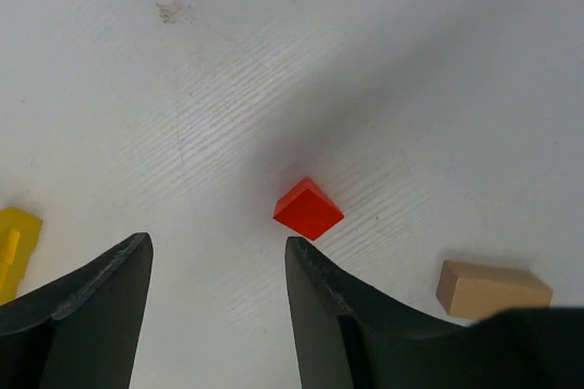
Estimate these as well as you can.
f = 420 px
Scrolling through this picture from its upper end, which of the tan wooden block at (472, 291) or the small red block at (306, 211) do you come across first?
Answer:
The small red block.
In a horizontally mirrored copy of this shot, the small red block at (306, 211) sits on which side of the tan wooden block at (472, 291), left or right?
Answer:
Right.
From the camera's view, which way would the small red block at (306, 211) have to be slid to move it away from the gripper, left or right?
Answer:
Right.
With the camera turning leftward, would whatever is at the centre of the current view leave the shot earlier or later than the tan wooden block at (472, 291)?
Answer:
Later.
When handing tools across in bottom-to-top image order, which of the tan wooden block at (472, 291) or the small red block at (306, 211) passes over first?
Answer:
The tan wooden block.
